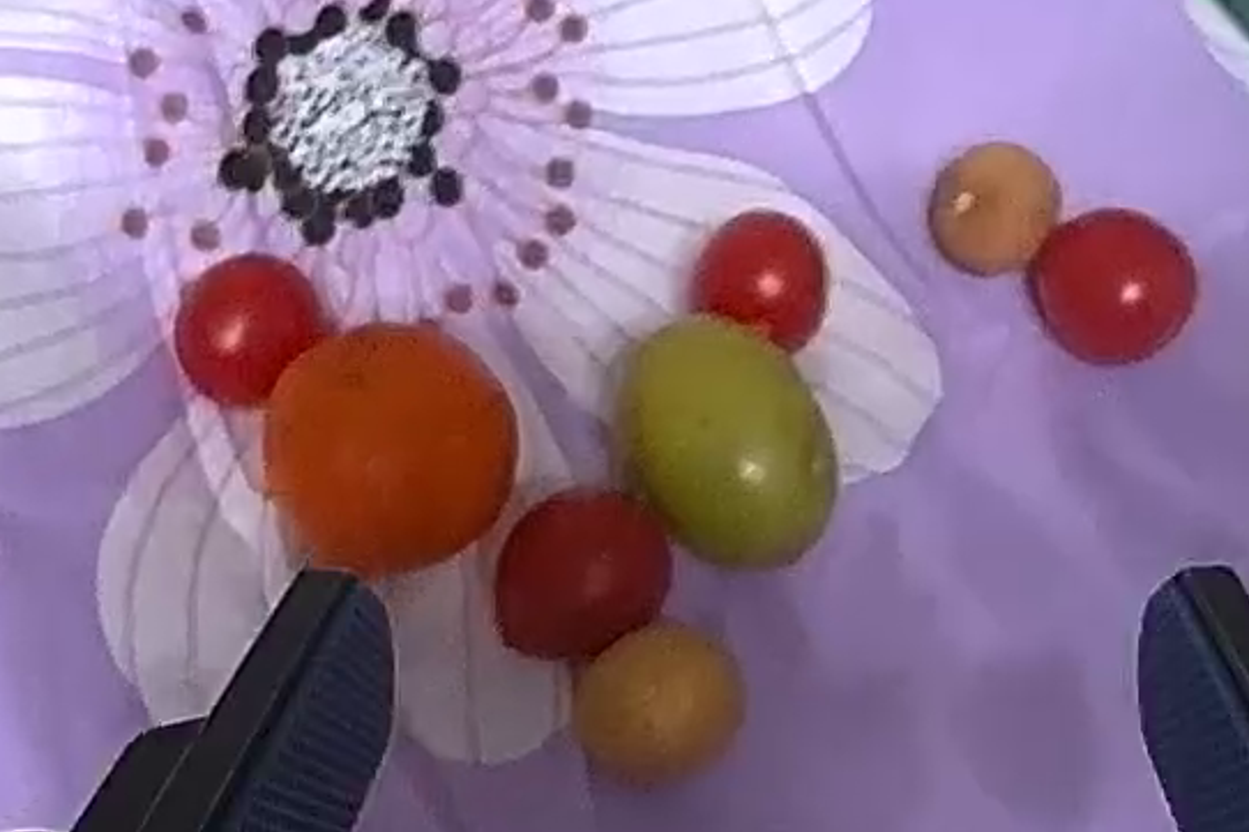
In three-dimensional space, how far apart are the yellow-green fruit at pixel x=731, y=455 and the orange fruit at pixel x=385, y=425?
approximately 2.2 inches
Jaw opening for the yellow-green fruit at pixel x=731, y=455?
approximately 1.7 inches
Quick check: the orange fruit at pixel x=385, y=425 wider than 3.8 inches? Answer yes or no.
no
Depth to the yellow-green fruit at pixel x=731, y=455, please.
approximately 8.9 inches
